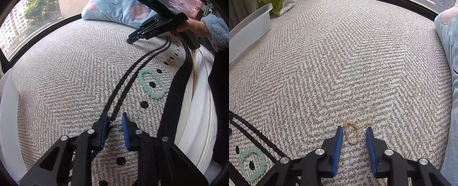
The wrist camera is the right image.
camera to the spot at pixel column 447, row 62 distance pls
a. 0.170 metres b. 0.792 metres c. 1.710 metres d. 0.367 metres
a

How far does the spot at pixel column 357, row 72 lie from the point of view of this shot?
a. 0.100 metres b. 0.162 metres
b

Next, the distance between the spot at pixel column 419, row 66 and the spot at pixel column 447, row 62.
a. 0.099 metres b. 0.066 metres
a

depth of the spot at pixel column 419, row 66
a. 0.085 metres b. 0.163 metres c. 0.600 metres d. 0.313 metres
b

